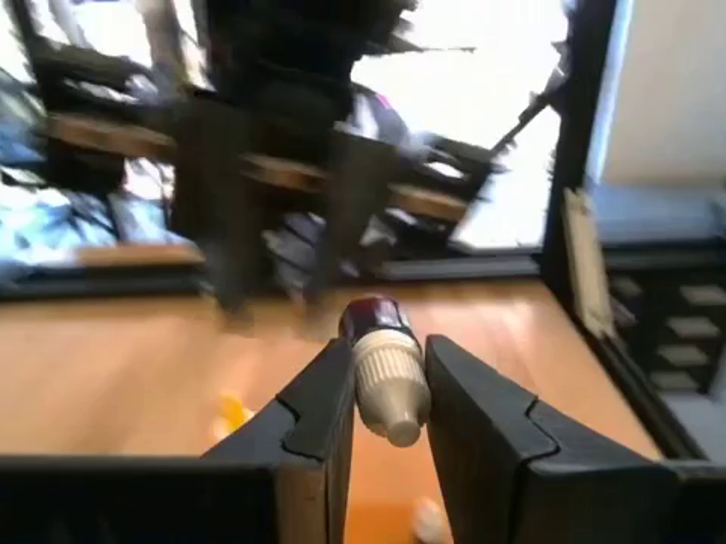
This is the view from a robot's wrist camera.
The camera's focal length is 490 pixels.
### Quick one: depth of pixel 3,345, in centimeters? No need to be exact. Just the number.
53

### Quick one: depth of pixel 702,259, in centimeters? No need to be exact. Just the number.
59

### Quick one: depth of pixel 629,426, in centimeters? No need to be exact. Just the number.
40

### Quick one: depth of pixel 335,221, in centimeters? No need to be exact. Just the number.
18

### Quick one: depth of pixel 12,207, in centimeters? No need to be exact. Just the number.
314

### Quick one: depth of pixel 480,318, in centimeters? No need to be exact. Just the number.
55

